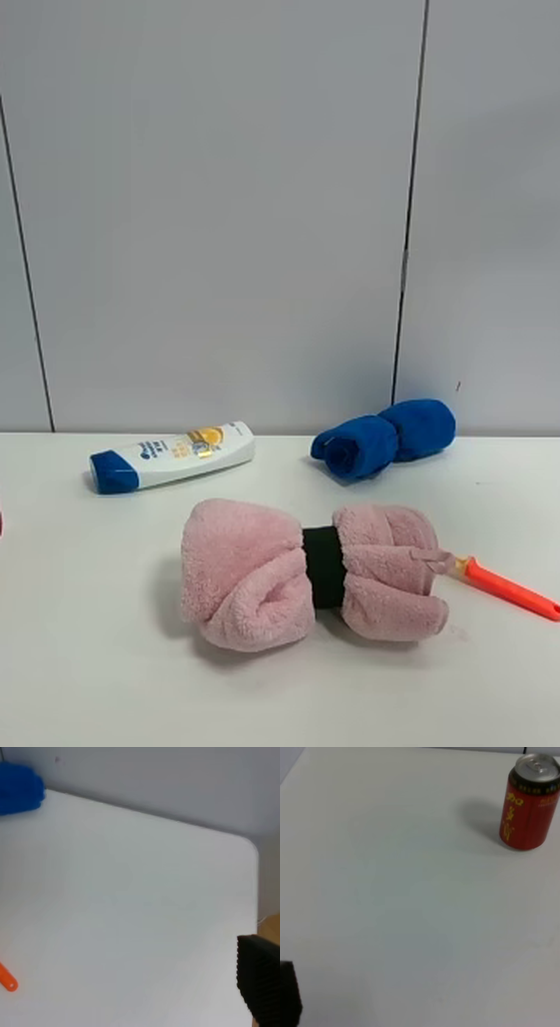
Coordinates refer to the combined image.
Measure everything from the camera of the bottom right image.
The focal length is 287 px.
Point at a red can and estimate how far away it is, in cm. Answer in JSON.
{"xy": [530, 802], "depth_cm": 41.5}
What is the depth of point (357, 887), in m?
0.44
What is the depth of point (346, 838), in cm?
51.2
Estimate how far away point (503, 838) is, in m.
0.49
